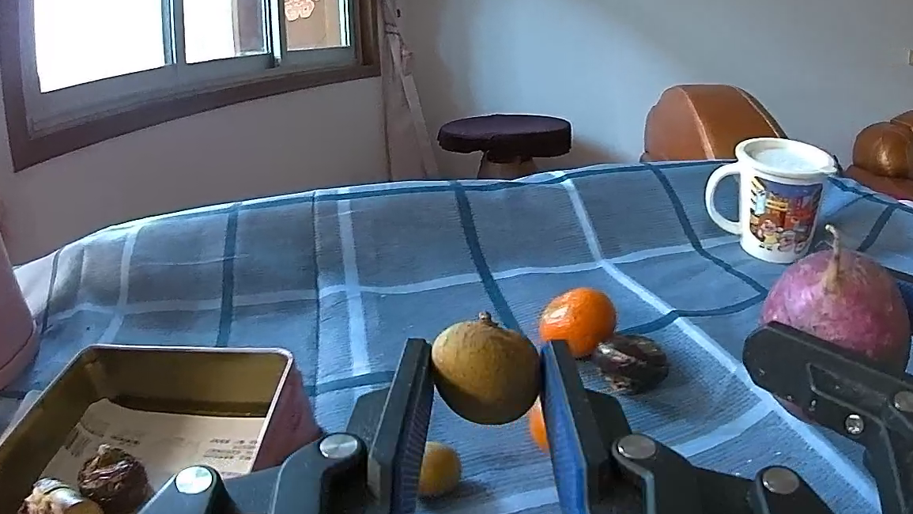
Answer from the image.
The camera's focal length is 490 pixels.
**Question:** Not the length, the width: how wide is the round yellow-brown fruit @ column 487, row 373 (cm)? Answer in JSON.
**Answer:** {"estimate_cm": 2.5}

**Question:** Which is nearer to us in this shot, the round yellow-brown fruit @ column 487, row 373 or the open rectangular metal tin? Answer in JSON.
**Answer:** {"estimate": "round yellow-brown fruit"}

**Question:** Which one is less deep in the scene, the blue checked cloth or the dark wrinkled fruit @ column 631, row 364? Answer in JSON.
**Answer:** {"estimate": "dark wrinkled fruit"}

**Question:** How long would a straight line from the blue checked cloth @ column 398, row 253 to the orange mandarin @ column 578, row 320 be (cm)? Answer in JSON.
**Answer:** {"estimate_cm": 17.4}

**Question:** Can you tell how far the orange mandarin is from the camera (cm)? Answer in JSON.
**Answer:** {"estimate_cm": 27.5}

